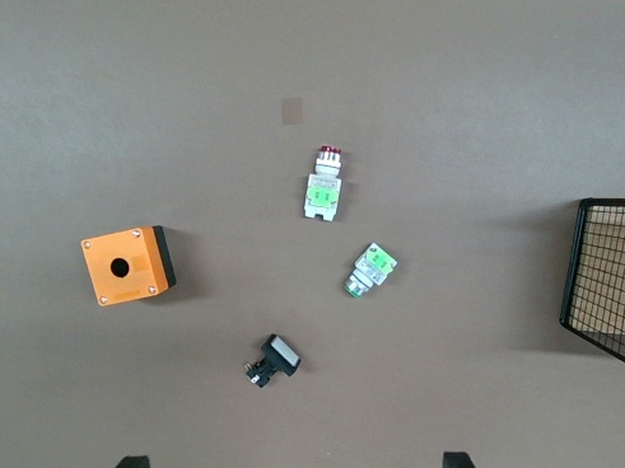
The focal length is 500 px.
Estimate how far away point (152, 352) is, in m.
0.631
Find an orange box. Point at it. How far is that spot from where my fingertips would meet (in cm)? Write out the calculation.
Where the fingertips would meet: at (300, 465), depth ≈ 16.4 cm
Orange box: at (130, 267), depth ≈ 54.8 cm
Forward = object depth − fingertip depth = 54.8 − 16.4 = 38.4 cm
Right of the fingertips ≈ -21.3 cm
Down from the fingertips ≈ -7.5 cm
Straight-line distance = √(forward² + right² + down²) = √(38.4² + (-21.3)² + (-7.5)²) = 44.5 cm
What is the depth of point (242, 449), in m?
0.652
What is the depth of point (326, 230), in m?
0.600
